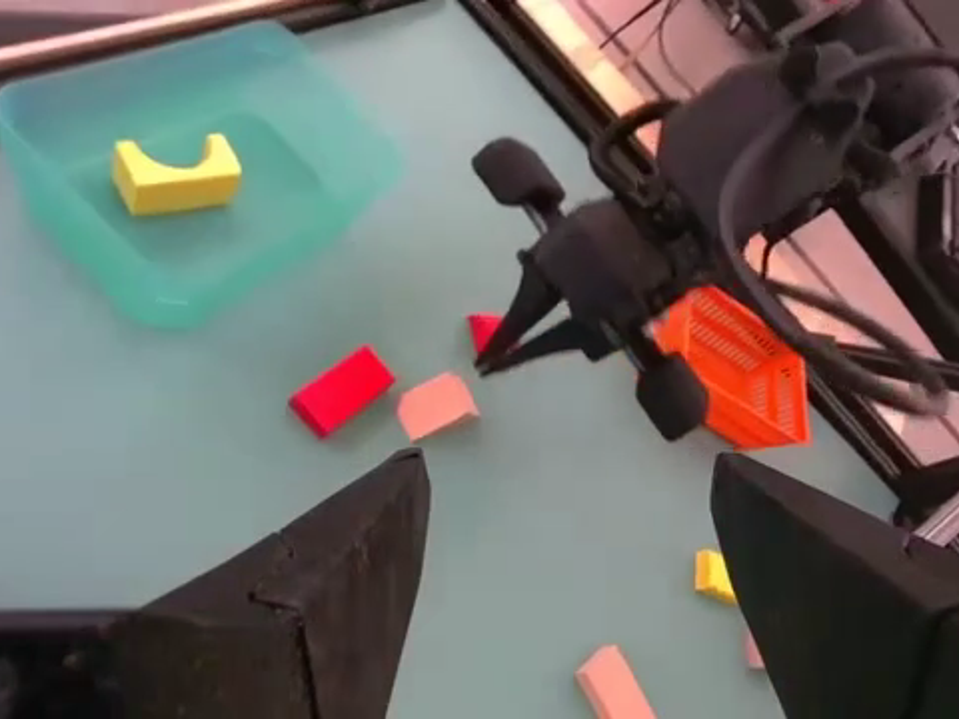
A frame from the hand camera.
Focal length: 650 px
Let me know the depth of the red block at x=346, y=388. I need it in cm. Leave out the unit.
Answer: 39.0
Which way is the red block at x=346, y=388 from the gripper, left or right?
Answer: left
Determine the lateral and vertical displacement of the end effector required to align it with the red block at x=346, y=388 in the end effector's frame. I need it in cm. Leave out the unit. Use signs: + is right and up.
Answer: -11.3, -9.1
